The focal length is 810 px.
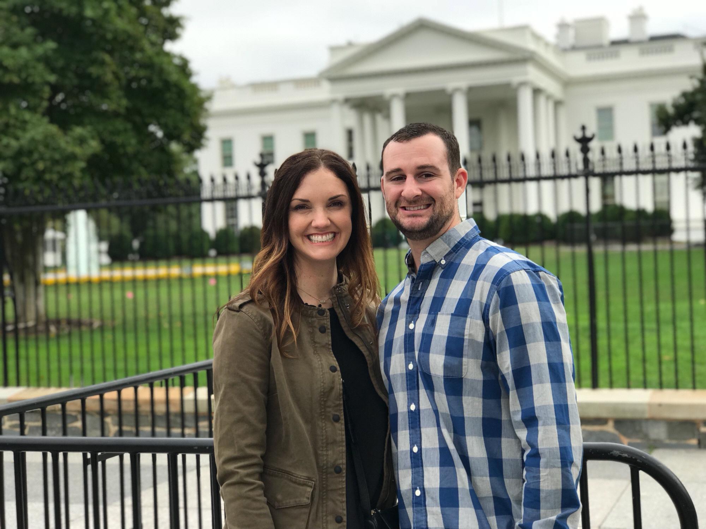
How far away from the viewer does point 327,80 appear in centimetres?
4631

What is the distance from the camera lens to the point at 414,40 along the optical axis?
42.5 meters

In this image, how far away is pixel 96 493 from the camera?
2.88m

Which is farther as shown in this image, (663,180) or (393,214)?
(663,180)

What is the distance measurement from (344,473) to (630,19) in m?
58.4

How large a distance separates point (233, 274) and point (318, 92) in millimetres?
33185

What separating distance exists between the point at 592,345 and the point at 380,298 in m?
4.31

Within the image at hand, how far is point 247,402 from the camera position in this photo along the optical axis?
1994mm

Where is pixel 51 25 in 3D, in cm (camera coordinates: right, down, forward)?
(-494, -392, 1326)

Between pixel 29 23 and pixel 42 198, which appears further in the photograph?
pixel 29 23

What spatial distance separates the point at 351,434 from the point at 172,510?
1.20m

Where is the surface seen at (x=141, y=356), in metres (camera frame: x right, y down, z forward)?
(-2.79, 1.21, 10.66)

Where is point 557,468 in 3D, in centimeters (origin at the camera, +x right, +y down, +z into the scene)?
(45, 45, 179)

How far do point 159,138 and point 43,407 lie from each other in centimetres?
1198

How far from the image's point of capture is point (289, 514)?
2.03 m

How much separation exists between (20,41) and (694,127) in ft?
117

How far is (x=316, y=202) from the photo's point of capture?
2.15 meters

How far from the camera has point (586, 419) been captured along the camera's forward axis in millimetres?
6031

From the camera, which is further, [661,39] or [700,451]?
[661,39]

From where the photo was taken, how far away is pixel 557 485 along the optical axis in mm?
1789

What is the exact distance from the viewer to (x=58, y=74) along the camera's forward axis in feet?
42.9

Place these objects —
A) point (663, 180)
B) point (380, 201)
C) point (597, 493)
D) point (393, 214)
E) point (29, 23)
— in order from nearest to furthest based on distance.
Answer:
point (393, 214) < point (597, 493) < point (29, 23) < point (380, 201) < point (663, 180)

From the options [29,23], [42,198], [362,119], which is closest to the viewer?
[42,198]
